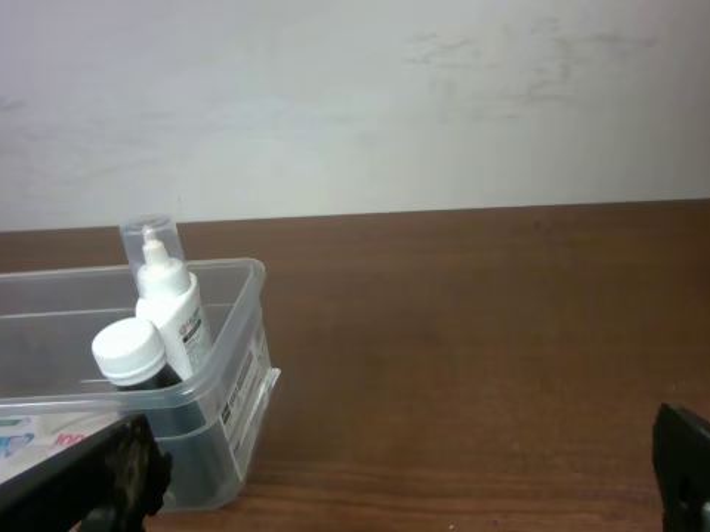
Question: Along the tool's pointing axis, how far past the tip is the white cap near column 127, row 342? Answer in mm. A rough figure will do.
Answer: 125

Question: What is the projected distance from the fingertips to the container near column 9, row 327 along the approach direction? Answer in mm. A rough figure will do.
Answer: 227

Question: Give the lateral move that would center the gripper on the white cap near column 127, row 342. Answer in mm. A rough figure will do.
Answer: 127 left

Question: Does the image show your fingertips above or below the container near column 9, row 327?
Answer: below

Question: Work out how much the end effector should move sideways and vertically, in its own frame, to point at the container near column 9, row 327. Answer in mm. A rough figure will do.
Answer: 279 left, 118 down

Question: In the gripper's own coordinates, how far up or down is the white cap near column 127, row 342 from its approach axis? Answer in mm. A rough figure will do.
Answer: 62 down

